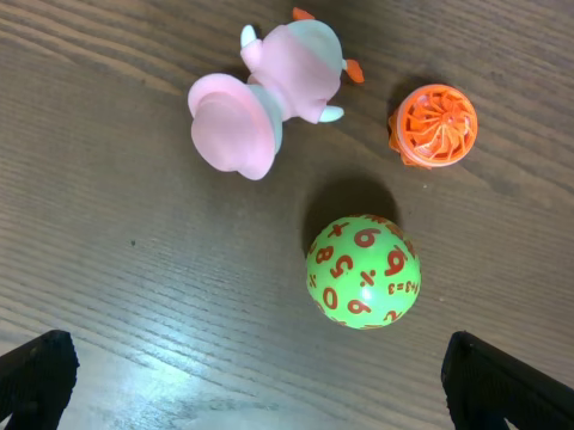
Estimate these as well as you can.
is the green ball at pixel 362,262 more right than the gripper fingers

Yep.

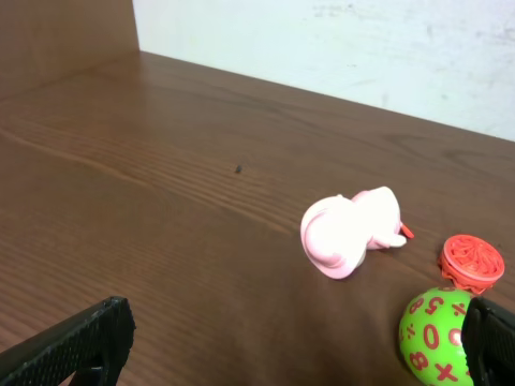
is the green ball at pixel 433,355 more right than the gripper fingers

Yep.

